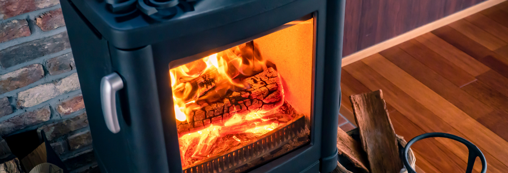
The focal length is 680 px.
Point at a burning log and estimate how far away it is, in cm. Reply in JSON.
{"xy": [237, 103], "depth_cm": 176.6}
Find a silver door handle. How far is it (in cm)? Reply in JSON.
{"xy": [110, 100], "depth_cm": 140.5}
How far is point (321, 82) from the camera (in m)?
1.696
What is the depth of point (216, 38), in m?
1.462
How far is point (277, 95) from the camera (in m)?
1.819
